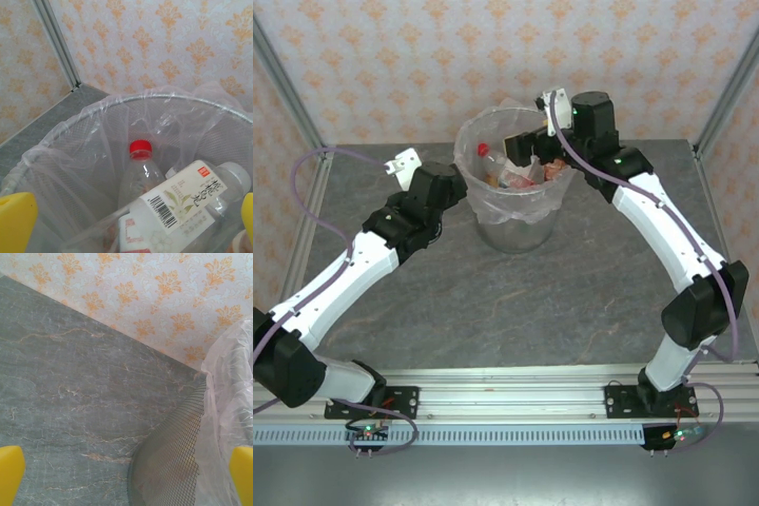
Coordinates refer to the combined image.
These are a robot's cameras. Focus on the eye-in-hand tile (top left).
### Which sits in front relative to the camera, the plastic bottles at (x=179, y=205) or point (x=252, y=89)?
The plastic bottles at (x=179, y=205)

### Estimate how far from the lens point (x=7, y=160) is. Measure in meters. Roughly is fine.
Roughly 0.59 m

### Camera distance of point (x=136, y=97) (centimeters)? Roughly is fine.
Roughly 24 cm

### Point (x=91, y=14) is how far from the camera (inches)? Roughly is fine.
Roughly 21 in

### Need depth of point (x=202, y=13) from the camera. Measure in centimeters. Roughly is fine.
Roughly 34 cm

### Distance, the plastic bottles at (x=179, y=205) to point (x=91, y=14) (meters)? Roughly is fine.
Roughly 0.53 m

